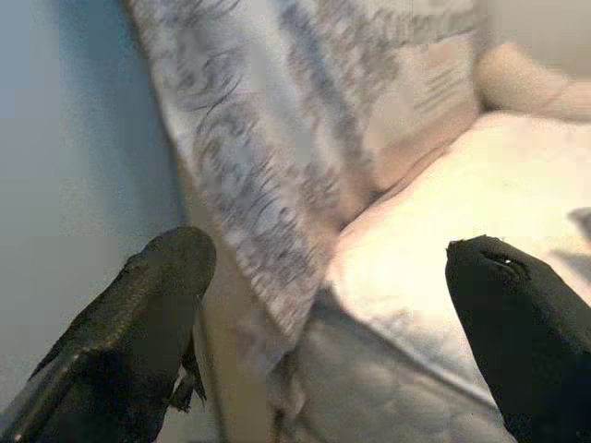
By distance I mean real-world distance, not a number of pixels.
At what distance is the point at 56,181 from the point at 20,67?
0.111m

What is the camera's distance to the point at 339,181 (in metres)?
0.582

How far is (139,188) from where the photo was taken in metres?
0.471

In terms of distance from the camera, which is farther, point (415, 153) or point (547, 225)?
point (415, 153)

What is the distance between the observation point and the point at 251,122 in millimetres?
406

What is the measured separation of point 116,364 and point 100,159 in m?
0.424

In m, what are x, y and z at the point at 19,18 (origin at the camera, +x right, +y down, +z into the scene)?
(-0.250, -0.184, 0.342)

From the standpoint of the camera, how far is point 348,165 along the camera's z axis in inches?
23.47

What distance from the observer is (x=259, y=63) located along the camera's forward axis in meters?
0.405

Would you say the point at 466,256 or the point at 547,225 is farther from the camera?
the point at 547,225

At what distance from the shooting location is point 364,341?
0.490 m

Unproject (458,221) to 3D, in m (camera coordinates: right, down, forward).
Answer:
(0.264, -0.002, 0.624)

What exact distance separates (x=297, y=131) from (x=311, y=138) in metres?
0.032

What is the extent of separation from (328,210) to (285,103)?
0.182 meters

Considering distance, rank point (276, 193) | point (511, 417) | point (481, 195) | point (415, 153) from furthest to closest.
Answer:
point (415, 153)
point (481, 195)
point (276, 193)
point (511, 417)

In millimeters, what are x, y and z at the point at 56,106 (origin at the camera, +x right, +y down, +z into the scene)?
(-243, -117, 380)

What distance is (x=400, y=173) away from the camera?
0.766 m

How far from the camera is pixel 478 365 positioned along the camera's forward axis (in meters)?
0.085

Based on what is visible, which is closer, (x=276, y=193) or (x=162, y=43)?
(x=162, y=43)

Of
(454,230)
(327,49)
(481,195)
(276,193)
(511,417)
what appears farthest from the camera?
(481,195)

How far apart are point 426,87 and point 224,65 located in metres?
0.628

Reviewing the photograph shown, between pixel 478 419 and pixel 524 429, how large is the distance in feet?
1.450

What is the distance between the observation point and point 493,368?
79mm
